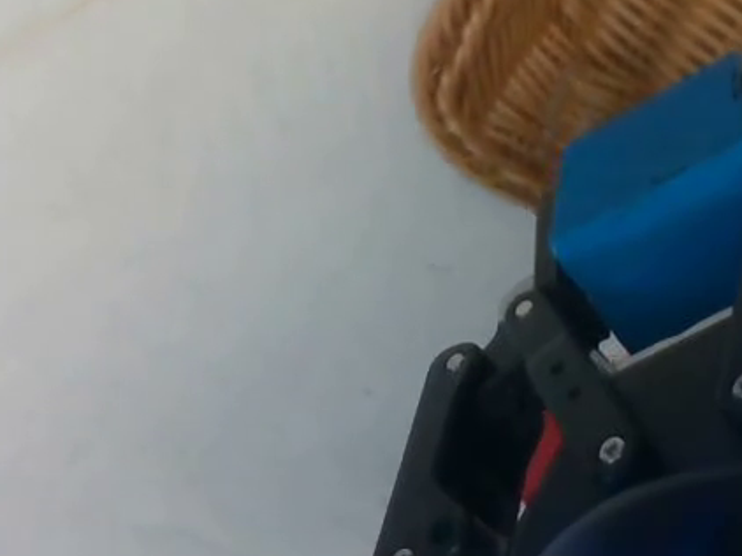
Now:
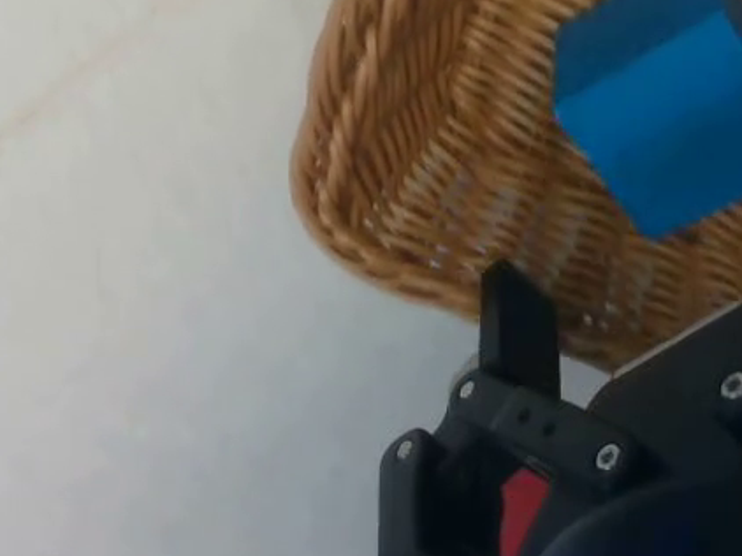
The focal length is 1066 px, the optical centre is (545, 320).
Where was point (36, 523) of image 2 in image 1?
[42, 412]
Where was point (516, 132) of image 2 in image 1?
[614, 45]
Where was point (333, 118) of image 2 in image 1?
[471, 0]
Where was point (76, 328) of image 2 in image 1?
[126, 208]
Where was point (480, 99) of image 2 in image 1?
[587, 7]
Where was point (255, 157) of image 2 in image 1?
[344, 48]
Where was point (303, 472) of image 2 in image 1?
[329, 381]
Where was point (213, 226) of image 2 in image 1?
[288, 115]
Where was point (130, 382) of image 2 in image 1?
[171, 271]
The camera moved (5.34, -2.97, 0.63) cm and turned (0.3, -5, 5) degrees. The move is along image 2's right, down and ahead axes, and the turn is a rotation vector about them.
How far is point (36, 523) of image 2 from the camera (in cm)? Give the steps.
Match in image 1: (42, 412)
Lens distortion: small
Corrected for the turn = (42, 412) rotated by (-0.3, 5, -5) degrees = (161, 452)
Parallax in x = 161 − 36 = 125 px
Pixels from centre = 161 − 545 = -384 px
Depth = (focal length × move right − pixels from centre × move ahead) / parallax = (1066 × 5.34 − (-384) × 0.63) / 125 = (5692.44 − (-241.92)) / 125 = 5934.36 / 125 = 47.5 cm
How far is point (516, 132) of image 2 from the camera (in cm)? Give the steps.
Match in image 1: (614, 45)
Lens distortion: small
Corrected for the turn = (614, 45) rotated by (-0.3, 5, -5) degrees = (684, 40)
Parallax in x = 684 − 516 = 168 px
Pixels from centre = 684 − 545 = 139 px
Depth = (focal length × move right − pixels from centre × move ahead) / parallax = (1066 × 5.34 − 139 × 0.63) / 168 = (5692.44 − 87.57) / 168 = 5604.87 / 168 = 33.4 cm
